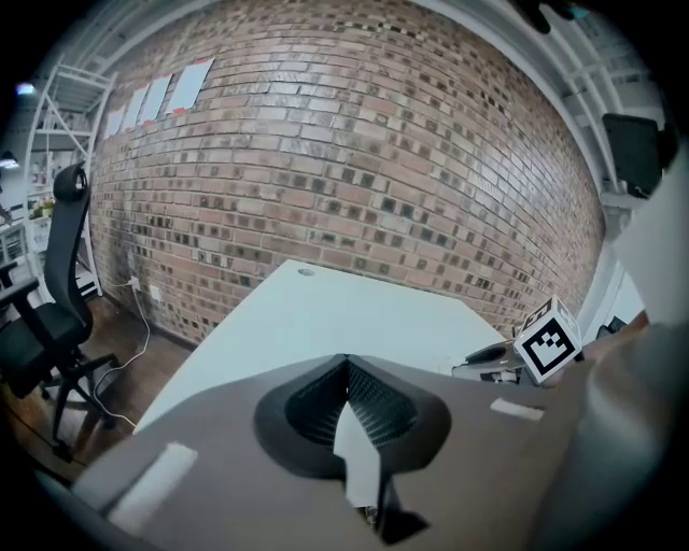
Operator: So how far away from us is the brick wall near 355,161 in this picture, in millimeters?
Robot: 499 millimeters
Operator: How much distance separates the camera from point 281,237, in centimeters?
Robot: 58.0 centimeters
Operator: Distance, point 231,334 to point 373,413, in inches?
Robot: 9.1 inches
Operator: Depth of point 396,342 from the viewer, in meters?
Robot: 0.300 meters
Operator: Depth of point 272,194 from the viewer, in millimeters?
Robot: 526 millimeters
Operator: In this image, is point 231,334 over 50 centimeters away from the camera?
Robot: No
